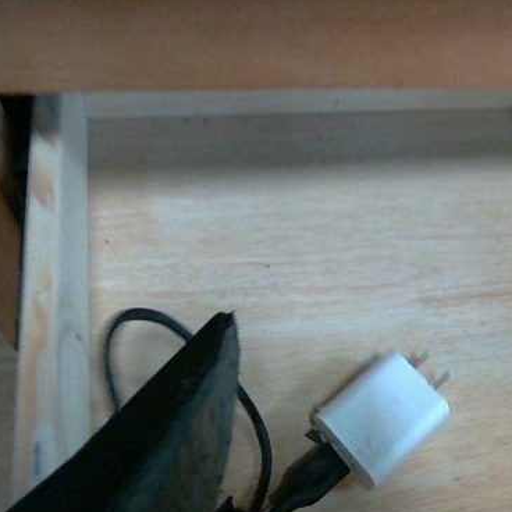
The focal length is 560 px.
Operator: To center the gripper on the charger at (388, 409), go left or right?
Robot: right
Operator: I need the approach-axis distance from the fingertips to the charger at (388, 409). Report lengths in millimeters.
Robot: around 93 mm
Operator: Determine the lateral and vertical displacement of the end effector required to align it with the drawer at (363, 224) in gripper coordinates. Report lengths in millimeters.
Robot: right 14 mm, down 89 mm
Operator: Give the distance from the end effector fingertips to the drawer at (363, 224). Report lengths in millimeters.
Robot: around 218 mm
